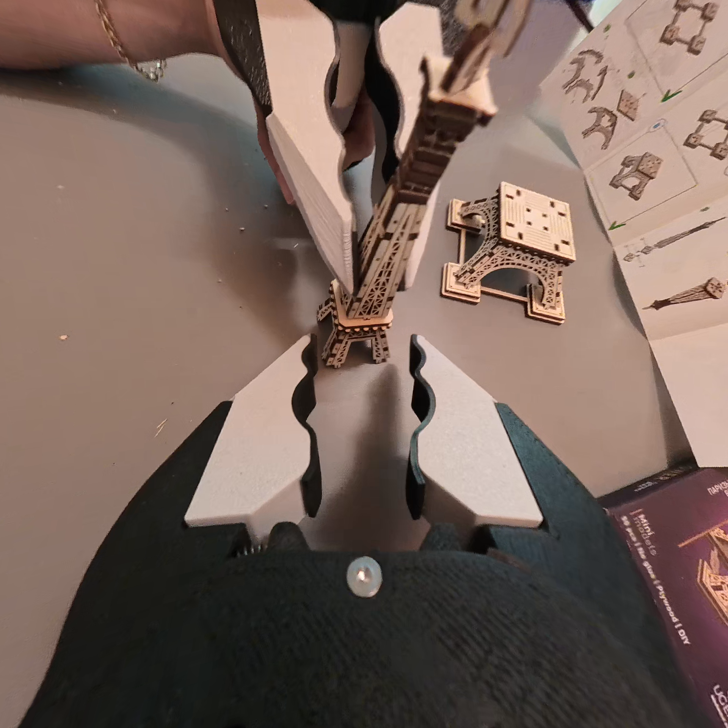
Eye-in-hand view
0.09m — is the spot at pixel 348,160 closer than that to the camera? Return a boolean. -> false
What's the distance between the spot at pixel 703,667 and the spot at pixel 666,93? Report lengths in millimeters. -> 348mm
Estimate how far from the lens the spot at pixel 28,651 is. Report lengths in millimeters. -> 107mm
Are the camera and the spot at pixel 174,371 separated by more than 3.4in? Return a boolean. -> true
